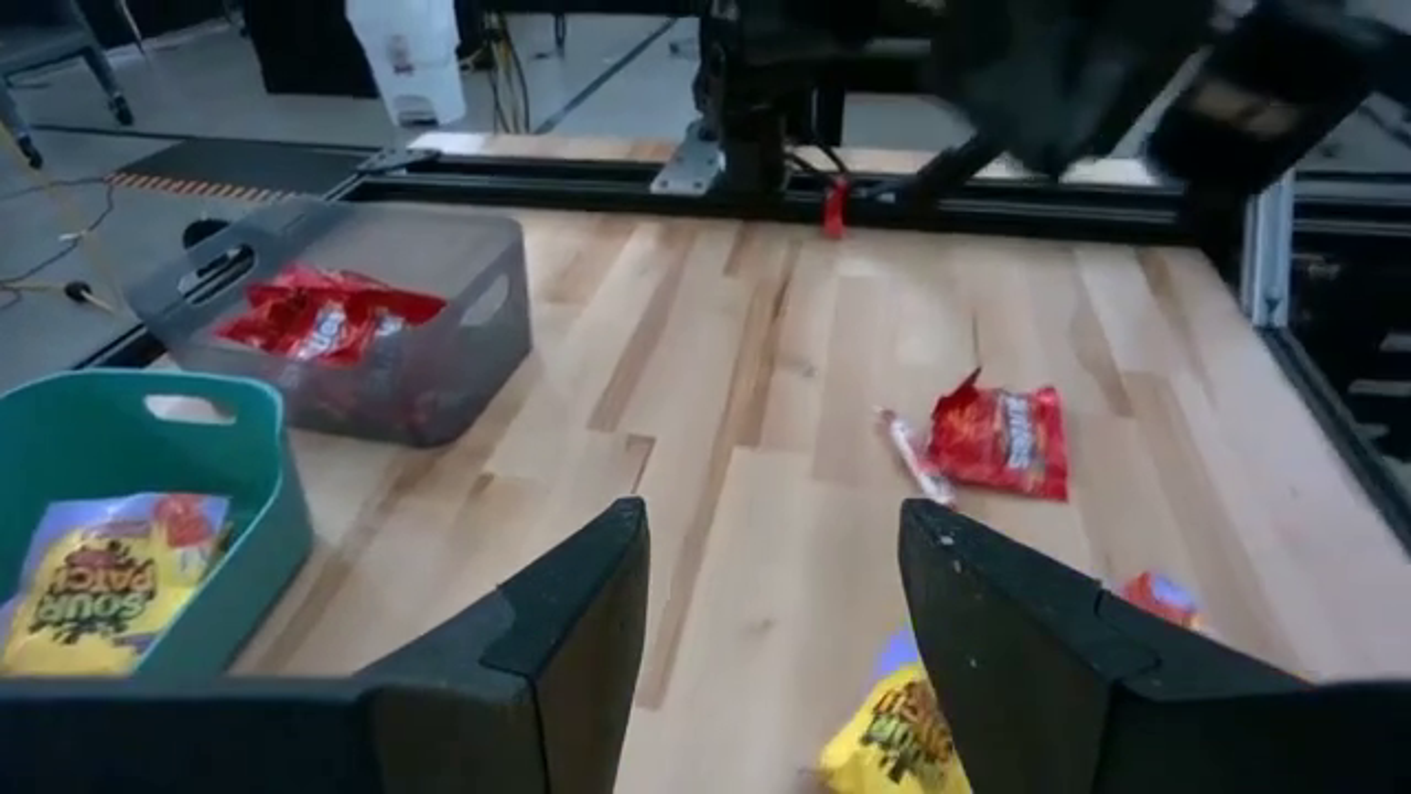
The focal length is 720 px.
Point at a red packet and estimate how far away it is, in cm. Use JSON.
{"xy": [997, 448], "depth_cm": 37.4}
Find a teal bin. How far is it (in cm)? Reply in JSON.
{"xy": [91, 448], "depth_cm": 34.3}
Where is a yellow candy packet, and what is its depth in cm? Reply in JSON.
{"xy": [120, 554], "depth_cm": 29.7}
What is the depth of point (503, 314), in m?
0.427
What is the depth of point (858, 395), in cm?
42.6
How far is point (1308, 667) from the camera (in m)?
0.283
